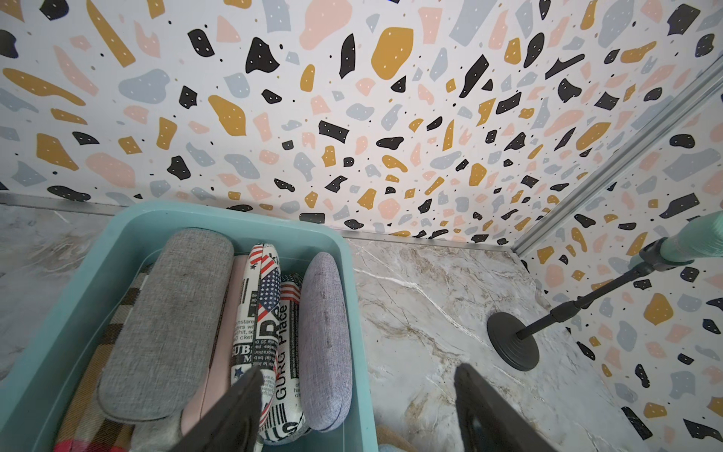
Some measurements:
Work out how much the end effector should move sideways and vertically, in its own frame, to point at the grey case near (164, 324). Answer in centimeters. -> left 14.6 cm, down 5.5 cm
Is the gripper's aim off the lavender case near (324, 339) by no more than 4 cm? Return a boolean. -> false
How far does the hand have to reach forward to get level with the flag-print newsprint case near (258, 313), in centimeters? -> approx. 11.2 cm
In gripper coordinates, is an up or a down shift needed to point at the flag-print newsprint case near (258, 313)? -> down
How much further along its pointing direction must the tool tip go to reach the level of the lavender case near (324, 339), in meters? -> approx. 0.095 m
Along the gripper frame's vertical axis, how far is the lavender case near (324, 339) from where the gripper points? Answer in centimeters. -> down 8.6 cm
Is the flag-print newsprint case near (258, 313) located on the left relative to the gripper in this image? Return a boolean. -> true
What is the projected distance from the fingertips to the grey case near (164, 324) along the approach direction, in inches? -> approx. 3.2 in
